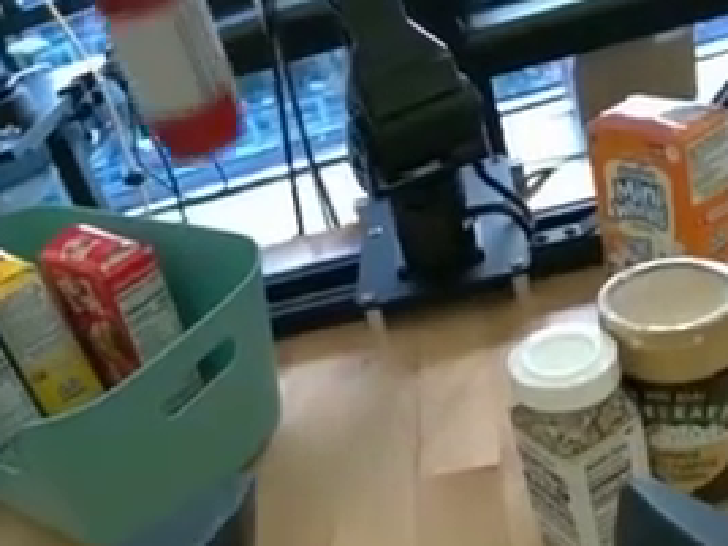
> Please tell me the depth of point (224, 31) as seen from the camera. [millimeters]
1049 mm
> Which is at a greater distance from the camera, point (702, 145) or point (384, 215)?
Point (384, 215)
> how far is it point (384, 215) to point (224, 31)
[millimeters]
416 mm
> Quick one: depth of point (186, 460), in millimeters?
482 mm
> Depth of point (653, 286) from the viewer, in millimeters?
385 mm
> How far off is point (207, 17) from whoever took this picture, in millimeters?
310 mm
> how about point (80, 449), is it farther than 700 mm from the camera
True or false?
False
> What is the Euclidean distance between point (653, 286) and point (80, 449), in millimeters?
283 mm
